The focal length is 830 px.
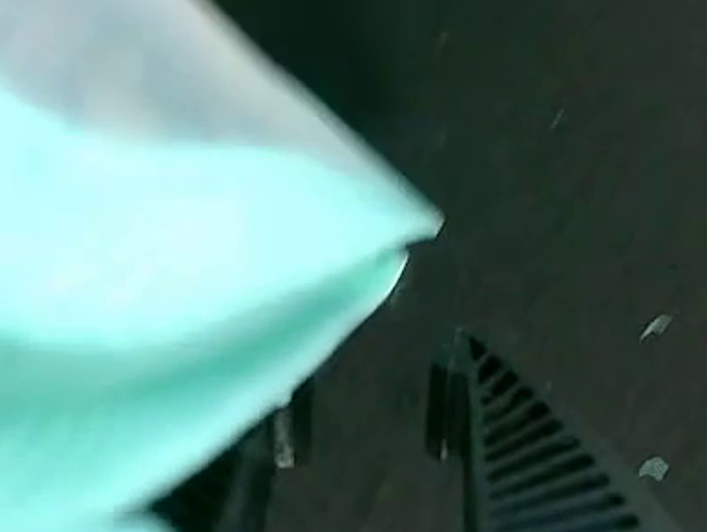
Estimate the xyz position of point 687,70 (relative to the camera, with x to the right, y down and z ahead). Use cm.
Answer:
(11.8, -6.9, 29.2)

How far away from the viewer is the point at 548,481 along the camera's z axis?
0.10 m

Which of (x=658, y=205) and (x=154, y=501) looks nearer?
(x=154, y=501)

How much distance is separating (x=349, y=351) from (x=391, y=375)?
16 millimetres

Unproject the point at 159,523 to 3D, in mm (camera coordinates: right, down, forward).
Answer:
(-22, 30, 97)

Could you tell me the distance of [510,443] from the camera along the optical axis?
0.11 m

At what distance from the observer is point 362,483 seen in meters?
0.26

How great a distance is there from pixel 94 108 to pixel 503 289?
0.14 m

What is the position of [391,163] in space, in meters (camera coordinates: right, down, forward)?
(0.012, -0.033, 0.264)

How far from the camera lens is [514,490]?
0.323 ft

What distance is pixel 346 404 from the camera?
26.2 centimetres

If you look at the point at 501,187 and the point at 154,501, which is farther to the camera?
the point at 501,187

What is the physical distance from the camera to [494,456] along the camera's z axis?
105mm

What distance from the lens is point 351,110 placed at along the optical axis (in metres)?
0.26

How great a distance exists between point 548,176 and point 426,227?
48 mm

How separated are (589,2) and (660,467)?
16.1 centimetres

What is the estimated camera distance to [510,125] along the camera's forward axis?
27.7 centimetres

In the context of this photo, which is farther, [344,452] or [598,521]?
[344,452]

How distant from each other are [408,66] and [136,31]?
92 mm

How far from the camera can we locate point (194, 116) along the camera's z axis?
8.51 inches

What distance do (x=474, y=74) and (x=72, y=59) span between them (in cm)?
13.1
